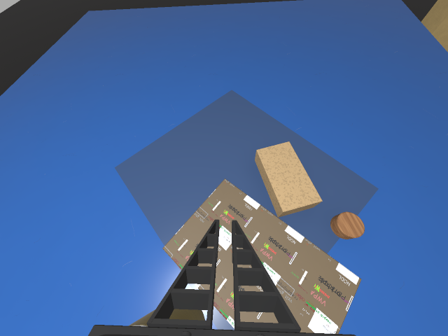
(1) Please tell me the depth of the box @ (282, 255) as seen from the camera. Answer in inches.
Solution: Its depth is about 6.7 in.
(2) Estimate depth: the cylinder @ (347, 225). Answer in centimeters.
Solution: It's 23.7 cm away.
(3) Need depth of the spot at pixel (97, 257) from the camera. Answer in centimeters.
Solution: Its depth is about 26.4 cm.
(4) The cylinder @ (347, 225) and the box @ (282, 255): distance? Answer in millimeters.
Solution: The distance is about 133 mm.
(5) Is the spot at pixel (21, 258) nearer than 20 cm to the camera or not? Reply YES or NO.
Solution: NO.
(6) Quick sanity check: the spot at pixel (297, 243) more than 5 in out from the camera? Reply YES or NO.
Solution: YES.
